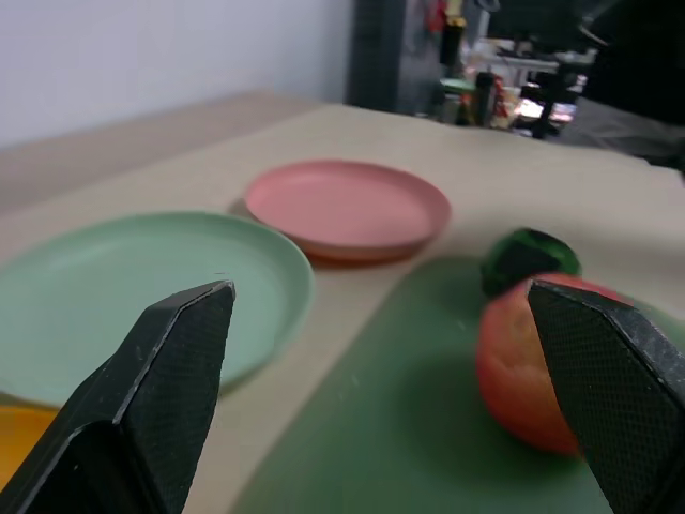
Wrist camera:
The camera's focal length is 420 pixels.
The surface at [632, 137] further away than the surface at [207, 227]? Answer yes or no.

Yes

between the surface at [442, 252] and the surface at [351, 404] which is further from camera

The surface at [442, 252]

Range to the surface at [261, 361]?

22.8 cm

From the camera's point of view, is the surface at [419, 238] or the surface at [414, 41] farther away?

The surface at [414, 41]

